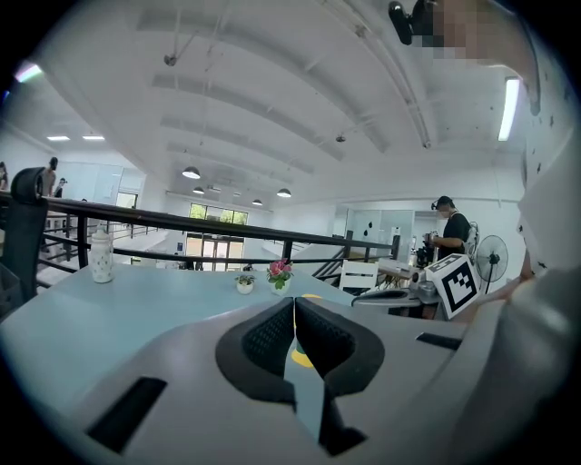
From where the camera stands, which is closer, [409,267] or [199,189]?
[409,267]

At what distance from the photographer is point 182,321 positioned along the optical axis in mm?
269

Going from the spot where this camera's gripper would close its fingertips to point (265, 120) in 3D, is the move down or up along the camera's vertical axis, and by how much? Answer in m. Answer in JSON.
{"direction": "up", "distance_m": 2.849}

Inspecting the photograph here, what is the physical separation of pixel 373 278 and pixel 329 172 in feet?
15.18

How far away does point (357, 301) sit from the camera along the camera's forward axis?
187 mm

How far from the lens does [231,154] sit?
430.7 cm

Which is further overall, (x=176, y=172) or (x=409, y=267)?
(x=176, y=172)

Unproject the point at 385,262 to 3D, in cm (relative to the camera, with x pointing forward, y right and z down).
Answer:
(165.5, 128.5, 41.0)

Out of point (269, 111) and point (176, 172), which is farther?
point (176, 172)

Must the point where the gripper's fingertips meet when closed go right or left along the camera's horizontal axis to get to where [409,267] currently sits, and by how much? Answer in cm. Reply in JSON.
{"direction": "right", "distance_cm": 155.1}

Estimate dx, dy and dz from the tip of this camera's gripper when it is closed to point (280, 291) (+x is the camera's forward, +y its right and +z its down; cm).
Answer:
(43.2, -5.6, 19.5)

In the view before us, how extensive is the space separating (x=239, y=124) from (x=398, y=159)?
14.524 ft

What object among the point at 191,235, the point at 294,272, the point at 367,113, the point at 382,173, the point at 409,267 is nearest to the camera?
the point at 294,272

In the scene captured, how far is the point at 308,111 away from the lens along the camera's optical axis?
8.071 feet

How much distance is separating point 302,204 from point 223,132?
13.103 feet

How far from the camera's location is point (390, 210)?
444.4 cm

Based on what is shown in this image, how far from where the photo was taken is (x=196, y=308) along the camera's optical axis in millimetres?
342

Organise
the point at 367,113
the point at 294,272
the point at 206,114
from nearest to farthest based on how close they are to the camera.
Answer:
the point at 294,272 < the point at 367,113 < the point at 206,114

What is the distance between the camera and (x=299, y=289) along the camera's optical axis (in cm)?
64.2

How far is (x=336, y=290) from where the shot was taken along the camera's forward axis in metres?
0.69

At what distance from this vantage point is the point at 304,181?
19.042ft

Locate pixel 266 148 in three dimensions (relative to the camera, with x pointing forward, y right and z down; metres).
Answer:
(4.128, -0.843, -2.795)

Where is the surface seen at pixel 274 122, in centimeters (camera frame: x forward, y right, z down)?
(276.4, -41.1, -264.2)

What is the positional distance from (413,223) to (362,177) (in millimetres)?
2392

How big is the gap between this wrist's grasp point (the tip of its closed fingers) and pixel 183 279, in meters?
0.63

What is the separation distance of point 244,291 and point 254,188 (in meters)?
6.49

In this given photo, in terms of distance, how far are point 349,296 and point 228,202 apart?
21.475 feet
